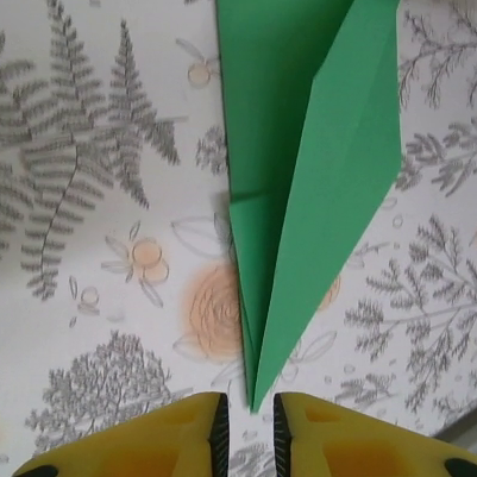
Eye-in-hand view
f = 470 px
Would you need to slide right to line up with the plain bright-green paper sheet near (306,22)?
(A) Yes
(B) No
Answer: A
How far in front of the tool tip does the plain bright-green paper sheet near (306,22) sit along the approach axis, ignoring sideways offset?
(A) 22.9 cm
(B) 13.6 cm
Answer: B
